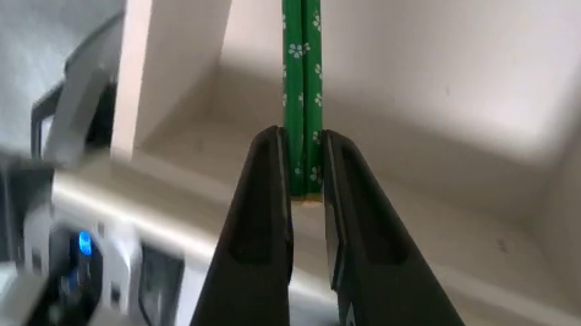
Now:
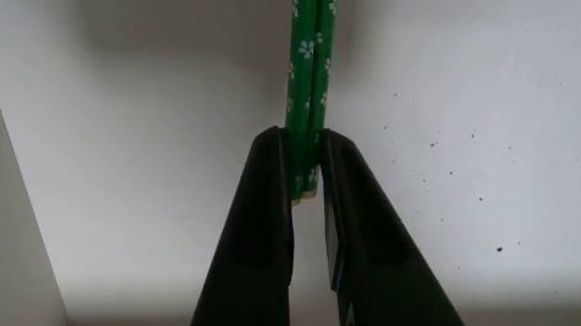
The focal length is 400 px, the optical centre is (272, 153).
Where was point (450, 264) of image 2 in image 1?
[413, 93]
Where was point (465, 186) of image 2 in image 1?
[430, 42]
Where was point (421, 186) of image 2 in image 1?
[408, 35]
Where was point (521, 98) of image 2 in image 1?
out of view
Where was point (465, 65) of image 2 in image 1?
out of view
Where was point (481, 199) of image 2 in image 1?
[437, 53]
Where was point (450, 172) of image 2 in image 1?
[424, 31]
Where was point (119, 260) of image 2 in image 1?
[251, 35]
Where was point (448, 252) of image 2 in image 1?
[414, 84]
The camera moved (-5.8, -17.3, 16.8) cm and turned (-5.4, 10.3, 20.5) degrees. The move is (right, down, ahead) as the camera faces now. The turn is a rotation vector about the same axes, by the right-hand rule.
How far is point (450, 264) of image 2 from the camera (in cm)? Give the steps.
In image 1: (413, 93)
Lens distortion: small
Without the rotation = (413, 93) rotated by (5.4, -10.3, -20.5) degrees = (304, 25)
Parallax in y = 25 - 264 = -239 px
Pixels from centre = 25 - 153 = -128 px
Depth = (focal length × move down - pixels from centre × move ahead) / parallax = (400 × (-17.3) - (-128) × 16.8) / (-239) = (-6920 - (-2150.4)) / (-239) = -4769.6 / (-239) = 20.0 cm
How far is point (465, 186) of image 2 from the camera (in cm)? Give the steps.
In image 1: (430, 42)
Lens distortion: small
Without the rotation = (430, 42) rotated by (5.4, -10.3, -20.5) degrees = (303, -29)
Parallax in y = -29 - 186 = -215 px
Pixels from centre = -29 - 153 = -182 px
Depth = (focal length × move down - pixels from centre × move ahead) / parallax = (400 × (-17.3) - (-182) × 16.8) / (-215) = (-6920 - (-3057.6)) / (-215) = -3862.4 / (-215) = 18.0 cm
